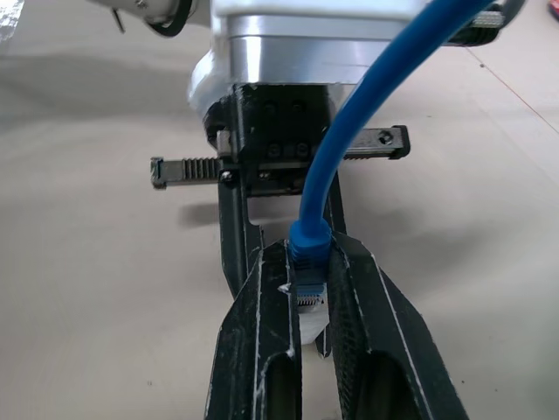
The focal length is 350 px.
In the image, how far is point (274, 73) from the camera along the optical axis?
8.8 cm

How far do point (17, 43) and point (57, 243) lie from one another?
0.566 feet

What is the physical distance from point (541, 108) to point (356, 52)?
0.23 m

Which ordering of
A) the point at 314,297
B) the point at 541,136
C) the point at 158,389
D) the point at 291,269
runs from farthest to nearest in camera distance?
the point at 541,136 > the point at 158,389 > the point at 314,297 > the point at 291,269

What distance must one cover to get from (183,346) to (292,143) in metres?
0.09

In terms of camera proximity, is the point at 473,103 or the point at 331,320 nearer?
the point at 331,320

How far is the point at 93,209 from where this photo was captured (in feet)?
0.54

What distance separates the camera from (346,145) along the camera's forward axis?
0.217 feet

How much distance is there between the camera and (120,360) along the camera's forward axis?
12.9 centimetres

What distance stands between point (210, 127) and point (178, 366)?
0.09 metres

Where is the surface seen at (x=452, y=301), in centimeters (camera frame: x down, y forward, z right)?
(4.1, 15.2, 7.9)

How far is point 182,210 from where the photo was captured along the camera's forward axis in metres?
0.17

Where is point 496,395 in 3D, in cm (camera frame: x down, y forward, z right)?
(7.1, 12.9, 8.4)

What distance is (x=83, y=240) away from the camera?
0.16m

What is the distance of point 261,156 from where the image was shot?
0.351ft

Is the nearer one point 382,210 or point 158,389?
point 158,389

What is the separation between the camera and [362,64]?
0.09 m

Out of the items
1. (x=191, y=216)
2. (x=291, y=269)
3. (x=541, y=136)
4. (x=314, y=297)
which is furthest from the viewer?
(x=541, y=136)

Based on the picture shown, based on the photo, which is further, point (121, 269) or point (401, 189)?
point (401, 189)

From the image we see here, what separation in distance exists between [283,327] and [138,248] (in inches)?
4.41

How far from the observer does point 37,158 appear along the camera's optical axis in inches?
7.14

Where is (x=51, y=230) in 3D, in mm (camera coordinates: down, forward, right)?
(10, 157, -103)

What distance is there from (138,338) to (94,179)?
0.09 metres
